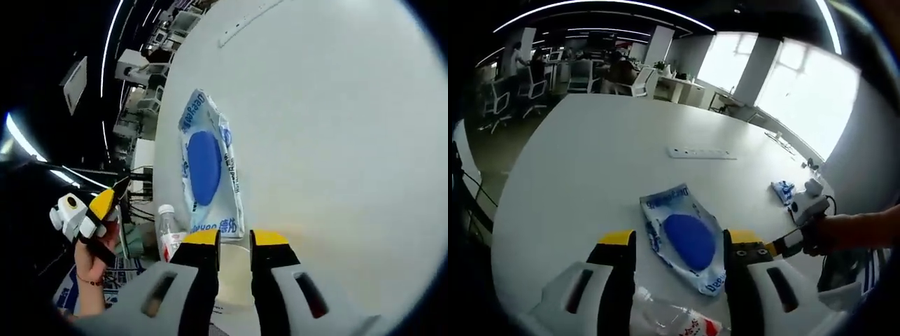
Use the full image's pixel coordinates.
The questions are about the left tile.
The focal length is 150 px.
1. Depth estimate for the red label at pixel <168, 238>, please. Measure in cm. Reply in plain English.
The depth of the red label at pixel <168, 238> is 20.0 cm.
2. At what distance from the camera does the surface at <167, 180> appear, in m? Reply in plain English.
The surface at <167, 180> is at a depth of 0.352 m.
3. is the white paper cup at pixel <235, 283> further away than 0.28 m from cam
No.
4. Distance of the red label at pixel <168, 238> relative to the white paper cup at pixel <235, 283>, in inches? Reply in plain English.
The segment joining the white paper cup at pixel <235, 283> and the red label at pixel <168, 238> has a length of 5.0 in.
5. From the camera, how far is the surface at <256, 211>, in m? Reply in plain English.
The camera is separated from the surface at <256, 211> by 0.133 m.
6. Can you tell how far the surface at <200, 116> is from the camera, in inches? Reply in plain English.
From where the picture was taken, the surface at <200, 116> is about 8.5 in away.
